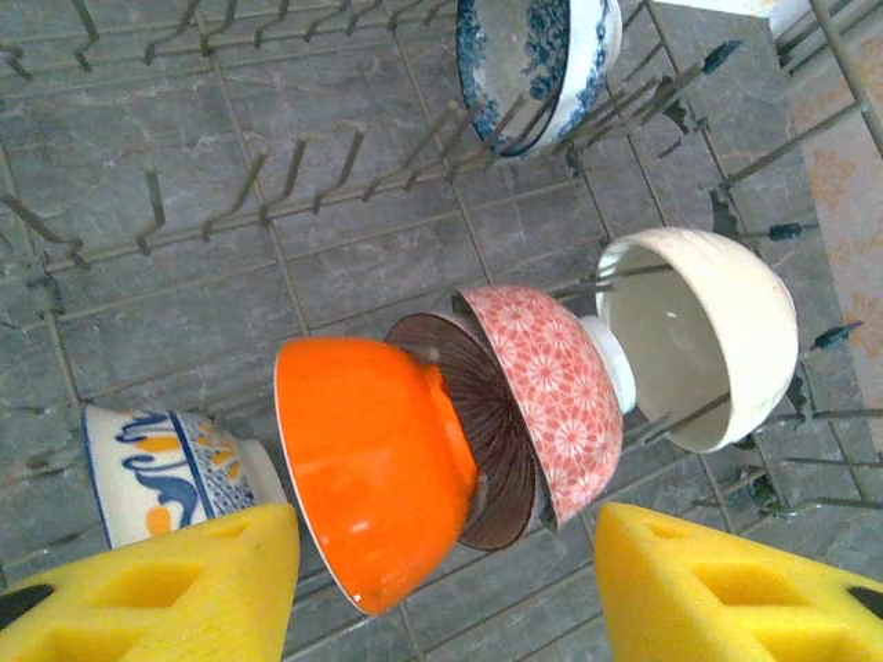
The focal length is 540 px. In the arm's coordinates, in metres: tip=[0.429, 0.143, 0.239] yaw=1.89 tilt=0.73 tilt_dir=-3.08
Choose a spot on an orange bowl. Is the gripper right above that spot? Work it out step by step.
Orange bowl: at (381, 465)
Going straight down, the gripper lands at: (384, 496)
Gap right in the image ~ -0.001 m
Gap up in the image ~ 0.011 m
Image right, in the arm's axes = (cos(yaw), sin(yaw)) = (cos(1.89), sin(1.89)) = (-0.314, 0.949)
Image up, in the arm's axes = (-sin(yaw), cos(yaw)) = (-0.949, -0.314)
Move = gap right * image right + gap up * image up = -0.001 * (-0.314, 0.949) + 0.011 * (-0.949, -0.314) = (-0.010, -0.004) m
Goal = tip + move = (0.429, 0.143) + (-0.010, -0.004) = (0.419, 0.139) m
Distance to move = sqrt((-0.010)**2 + (-0.004)**2) = 0.011 m
Lined up (within 0.02 m)? 0.011 < 0.02, so yes
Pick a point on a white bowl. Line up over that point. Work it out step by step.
White bowl: at (669, 324)
Going straight down, the gripper lands at: (384, 496)
Gap right in the image ~ 0.171 m
Gap up in the image ~ 0.089 m
Image right, in the arm's axes = (cos(yaw), sin(yaw)) = (cos(1.89), sin(1.89)) = (-0.314, 0.949)
Image up, in the arm's axes = (-sin(yaw), cos(yaw)) = (-0.949, -0.314)
Move = gap right * image right + gap up * image up = 0.171 * (-0.314, 0.949) + 0.089 * (-0.949, -0.314) = (-0.138, 0.134) m
Goal = tip + move = (0.429, 0.143) + (-0.138, 0.134) = (0.291, 0.277) m
Distance to move = sqrt((-0.138)**2 + 0.134**2) = 0.192 m
Lined up to begin with (within 0.02 m)? 0.192 >= 0.02, so no
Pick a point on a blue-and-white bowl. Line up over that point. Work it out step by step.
Blue-and-white bowl: at (534, 48)
Going straight down, the gripper lands at: (384, 496)
Gap right in the image ~ 0.089 m
Gap up in the image ~ 0.251 m
Image right, in the arm's axes = (cos(yaw), sin(yaw)) = (cos(1.89), sin(1.89)) = (-0.314, 0.949)
Image up, in the arm's axes = (-sin(yaw), cos(yaw)) = (-0.949, -0.314)
Move = gap right * image right + gap up * image up = 0.089 * (-0.314, 0.949) + 0.251 * (-0.949, -0.314) = (-0.266, 0.006) m
Goal = tip + move = (0.429, 0.143) + (-0.266, 0.006) = (0.163, 0.149) m
Distance to move = sqrt((-0.266)**2 + 0.006**2) = 0.266 m
Lined up to begin with (within 0.02 m)? 0.266 >= 0.02, so no
